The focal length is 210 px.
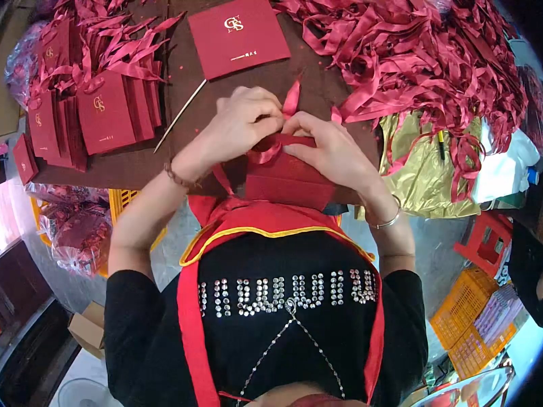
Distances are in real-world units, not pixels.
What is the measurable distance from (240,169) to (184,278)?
212 mm

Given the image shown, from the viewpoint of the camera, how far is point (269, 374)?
5.00 inches

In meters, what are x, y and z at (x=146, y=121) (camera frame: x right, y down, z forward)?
(-0.207, -0.140, 0.284)

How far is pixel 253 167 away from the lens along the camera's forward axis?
0.304 meters

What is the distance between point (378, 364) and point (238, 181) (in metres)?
0.326

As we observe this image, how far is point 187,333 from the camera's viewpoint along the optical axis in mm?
137

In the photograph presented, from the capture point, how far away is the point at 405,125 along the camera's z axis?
1.044 feet

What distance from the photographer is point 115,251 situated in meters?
0.231

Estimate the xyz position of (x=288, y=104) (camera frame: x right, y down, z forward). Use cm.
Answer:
(2.8, -14.8, 28.8)

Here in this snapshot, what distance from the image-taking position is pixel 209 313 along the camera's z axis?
0.493 feet

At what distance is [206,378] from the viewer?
0.113 m

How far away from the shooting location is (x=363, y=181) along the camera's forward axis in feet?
0.735

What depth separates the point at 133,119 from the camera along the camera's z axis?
26.5 cm

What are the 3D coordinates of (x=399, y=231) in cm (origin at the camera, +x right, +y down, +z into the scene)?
(19.4, 4.1, 27.2)
